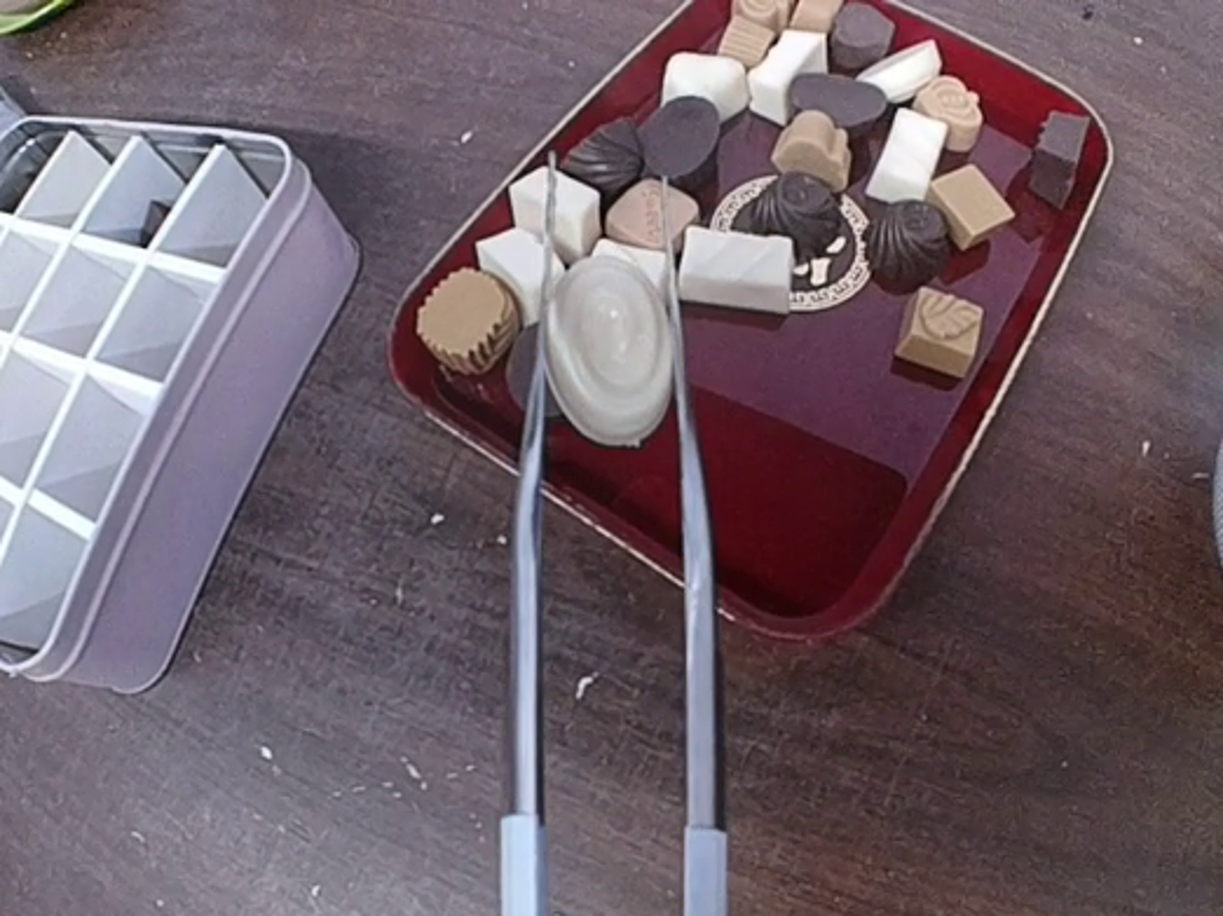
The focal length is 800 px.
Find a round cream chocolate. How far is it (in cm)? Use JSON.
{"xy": [607, 317], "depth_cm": 13.9}
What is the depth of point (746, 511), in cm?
22.6
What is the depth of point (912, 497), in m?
0.218
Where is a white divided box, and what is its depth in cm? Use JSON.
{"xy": [10, 408], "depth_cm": 22.2}
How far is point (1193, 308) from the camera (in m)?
0.226
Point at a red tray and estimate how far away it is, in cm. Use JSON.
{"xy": [837, 450], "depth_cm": 22.7}
